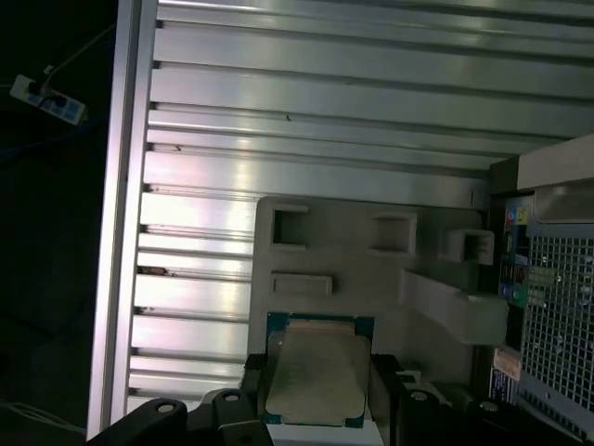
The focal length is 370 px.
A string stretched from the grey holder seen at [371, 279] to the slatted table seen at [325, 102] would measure 0.176 metres.
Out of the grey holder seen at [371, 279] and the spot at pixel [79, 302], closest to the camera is the grey holder seen at [371, 279].
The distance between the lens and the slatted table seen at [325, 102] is 0.356 metres.
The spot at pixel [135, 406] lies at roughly 0.354 metres from the camera.
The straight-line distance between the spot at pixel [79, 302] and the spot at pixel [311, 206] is 1.103 metres.
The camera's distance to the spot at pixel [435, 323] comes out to 0.352 metres.
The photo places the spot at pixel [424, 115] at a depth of 0.357 metres.
